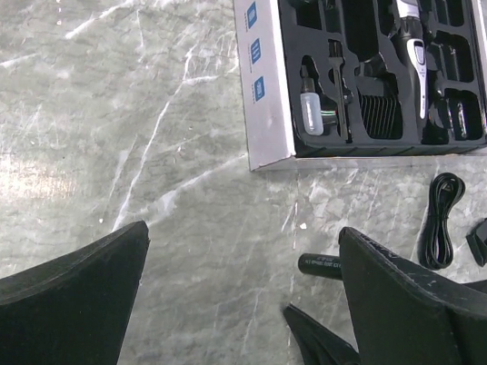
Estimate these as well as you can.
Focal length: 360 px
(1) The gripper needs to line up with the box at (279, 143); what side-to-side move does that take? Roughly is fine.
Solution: right by 2 centimeters
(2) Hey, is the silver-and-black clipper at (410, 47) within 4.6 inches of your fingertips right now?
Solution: no
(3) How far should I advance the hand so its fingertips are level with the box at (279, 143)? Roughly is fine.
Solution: 10 centimeters
